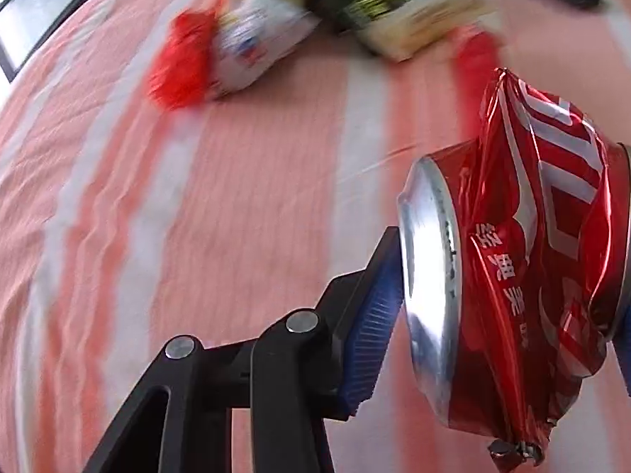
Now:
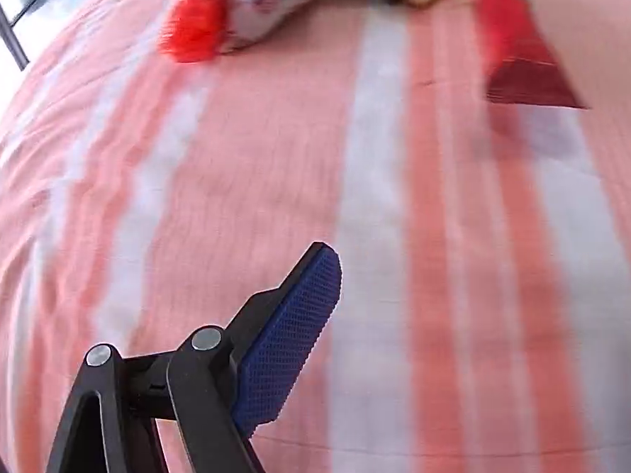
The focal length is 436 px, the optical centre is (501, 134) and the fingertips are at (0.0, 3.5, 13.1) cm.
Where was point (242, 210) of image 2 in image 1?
[239, 271]
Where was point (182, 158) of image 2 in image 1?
[177, 213]
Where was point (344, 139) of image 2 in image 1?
[330, 204]
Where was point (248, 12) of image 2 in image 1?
[234, 63]
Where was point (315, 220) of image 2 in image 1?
[307, 285]
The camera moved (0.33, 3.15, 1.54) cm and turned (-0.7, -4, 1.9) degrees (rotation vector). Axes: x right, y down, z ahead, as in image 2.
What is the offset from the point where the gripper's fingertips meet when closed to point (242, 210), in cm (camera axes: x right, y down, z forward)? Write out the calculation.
Match in image 1: (239, 271)
Lens distortion: too large to triangulate
Depth ≈ 15.5 cm
Right of the camera ≈ -10.7 cm
Down from the camera ≈ 3.1 cm
From the fingertips = (right, down, depth) - fingertips = (-10.7, 3.1, 15.5) - (0.0, 3.5, 13.1) = (-10.7, -0.4, 2.4) cm
If I closed now, would that point be between the fingertips? no
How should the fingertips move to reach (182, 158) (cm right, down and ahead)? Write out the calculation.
Match in image 1: (177, 213)
Lens distortion: too large to triangulate
Depth ≈ 17.0 cm
Right of the camera ≈ -15.5 cm
Down from the camera ≈ 1.2 cm
From the fingertips = (right, down, depth) - fingertips = (-15.5, 1.2, 17.0) - (0.0, 3.5, 13.1) = (-15.5, -2.3, 3.9) cm
If I closed now, would that point be between the fingertips? no
